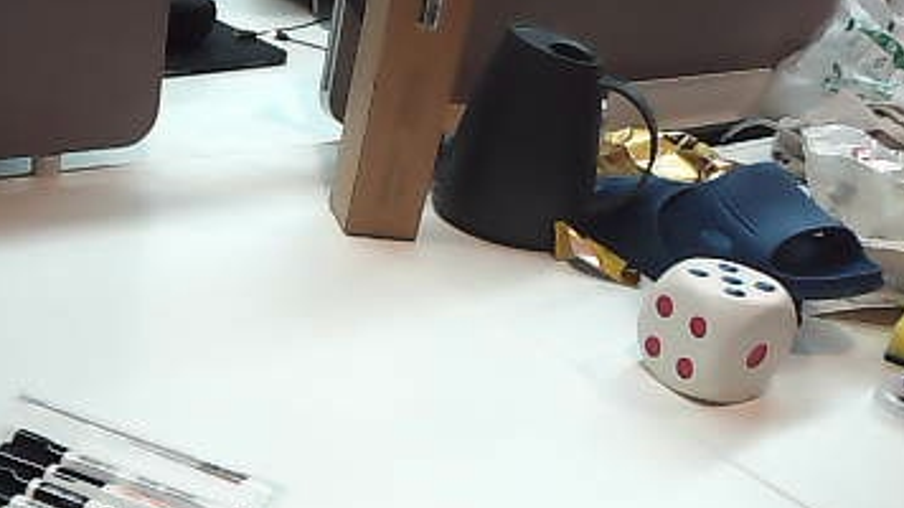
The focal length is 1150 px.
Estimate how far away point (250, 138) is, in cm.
114.1
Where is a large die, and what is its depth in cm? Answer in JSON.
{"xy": [717, 326], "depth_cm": 80.4}
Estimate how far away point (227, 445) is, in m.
0.679
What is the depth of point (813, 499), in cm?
74.5
